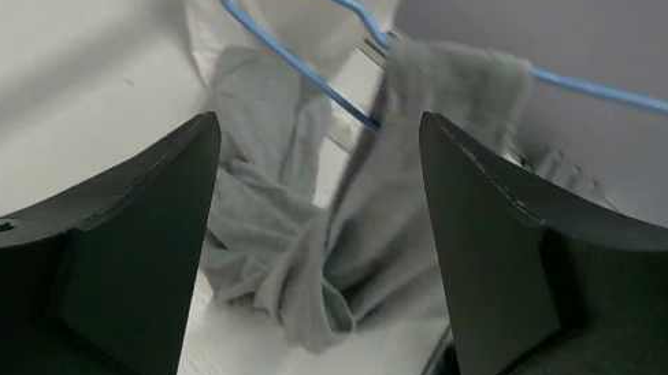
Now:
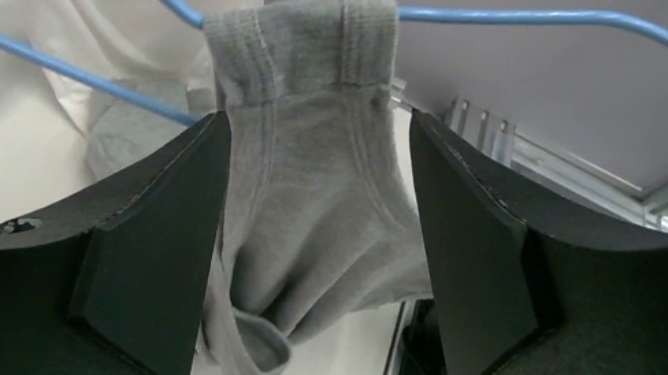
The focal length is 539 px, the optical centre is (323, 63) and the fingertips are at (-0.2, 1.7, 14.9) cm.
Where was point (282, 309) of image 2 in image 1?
[362, 291]
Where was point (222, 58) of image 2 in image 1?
[395, 76]
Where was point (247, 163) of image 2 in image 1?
[385, 152]
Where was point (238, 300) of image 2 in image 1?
[327, 266]
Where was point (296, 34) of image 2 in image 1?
[452, 73]
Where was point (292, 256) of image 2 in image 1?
[387, 239]
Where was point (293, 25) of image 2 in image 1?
[452, 66]
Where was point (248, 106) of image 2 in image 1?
[401, 114]
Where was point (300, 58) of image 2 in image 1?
[449, 89]
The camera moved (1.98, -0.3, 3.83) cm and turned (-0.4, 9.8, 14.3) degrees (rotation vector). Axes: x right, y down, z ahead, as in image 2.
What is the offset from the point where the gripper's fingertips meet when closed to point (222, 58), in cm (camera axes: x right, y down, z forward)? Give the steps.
Match in image 1: (395, 76)
Lens distortion: small
With the camera's turn undone = (395, 76) rotated by (0.4, -9.8, -14.3) degrees = (304, 66)
Disparity in x = 304 - 222 = 82 px
Pixels from centre = 304 - 323 = -19 px
Depth = (focal length * move right - pixels from centre * move ahead) / disparity = (539 * 1.98 - (-19) * 3.83) / 82 = (1067.22 - (-72.77)) / 82 = 1139.99 / 82 = 13.9 cm
Right of the camera = (x - centre x) * depth / focal length = (222 - 323) * 13.9 / 539 = -2.6 cm
Down from the camera = (y - centre y) * depth / focal length = (58 - 63) * 13.9 / 539 = -0.1 cm
From the fingertips = (right, down, depth) - fingertips = (-2.6, -0.1, 13.9) - (-0.2, 1.7, 14.9) = (-2.4, -1.8, -1.0) cm
Is that point where the fingertips would close? no
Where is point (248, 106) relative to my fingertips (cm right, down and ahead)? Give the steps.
Match in image 1: (401, 114)
Lens distortion: small
With the camera's turn undone = (401, 114) rotated by (0.4, -9.8, -14.3) degrees = (319, 100)
Disparity in x = 319 - 248 = 71 px
Pixels from centre = 319 - 323 = -4 px
Depth = (focal length * move right - pixels from centre * move ahead) / disparity = (539 * 1.98 - (-4) * 3.83) / 71 = (1067.22 - (-15.32)) / 71 = 1082.54 / 71 = 15.2 cm
Right of the camera = (x - centre x) * depth / focal length = (248 - 323) * 15.2 / 539 = -2.1 cm
Down from the camera = (y - centre y) * depth / focal length = (106 - 63) * 15.2 / 539 = 1.2 cm
From the fingertips = (right, down, depth) - fingertips = (-2.1, 1.2, 15.2) - (-0.2, 1.7, 14.9) = (-1.9, -0.5, 0.3) cm
Is that point where the fingertips would close? maybe
